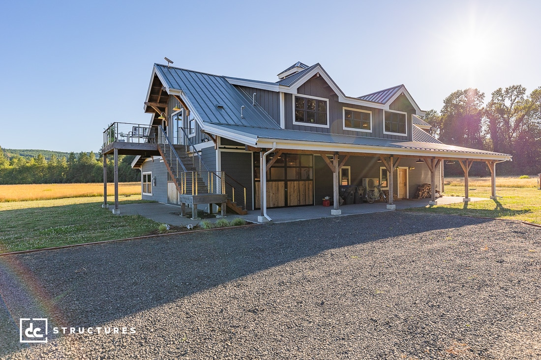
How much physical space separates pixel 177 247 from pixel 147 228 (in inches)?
110

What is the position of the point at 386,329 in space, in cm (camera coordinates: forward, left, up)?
(289, -114, -147)

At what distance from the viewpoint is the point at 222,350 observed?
2.54m

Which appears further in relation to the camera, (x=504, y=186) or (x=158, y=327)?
(x=504, y=186)

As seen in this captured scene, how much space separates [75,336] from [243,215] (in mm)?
8339

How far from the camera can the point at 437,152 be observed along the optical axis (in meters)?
13.4

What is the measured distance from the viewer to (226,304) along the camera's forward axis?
3486 mm

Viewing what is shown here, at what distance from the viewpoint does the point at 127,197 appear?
82.5 feet

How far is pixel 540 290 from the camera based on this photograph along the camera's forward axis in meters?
3.85

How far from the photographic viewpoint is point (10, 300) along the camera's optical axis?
3.67 metres

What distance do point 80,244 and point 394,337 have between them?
22.3ft

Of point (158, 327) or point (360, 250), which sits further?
point (360, 250)

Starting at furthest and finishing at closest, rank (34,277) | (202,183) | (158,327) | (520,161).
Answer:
(520,161) > (202,183) > (34,277) > (158,327)

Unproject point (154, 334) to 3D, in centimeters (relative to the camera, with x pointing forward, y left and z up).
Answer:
(282, 111, -148)

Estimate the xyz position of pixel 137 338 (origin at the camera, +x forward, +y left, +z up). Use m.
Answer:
(2.77, 1.25, -1.49)

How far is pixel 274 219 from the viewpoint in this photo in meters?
10.1

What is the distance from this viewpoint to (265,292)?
387cm

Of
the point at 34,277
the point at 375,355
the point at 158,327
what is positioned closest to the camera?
the point at 375,355

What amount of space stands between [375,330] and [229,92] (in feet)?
44.2

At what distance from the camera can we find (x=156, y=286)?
13.5ft

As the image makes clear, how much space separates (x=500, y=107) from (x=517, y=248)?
59.6 metres

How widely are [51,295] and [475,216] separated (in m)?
11.7

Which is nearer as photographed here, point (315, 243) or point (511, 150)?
point (315, 243)
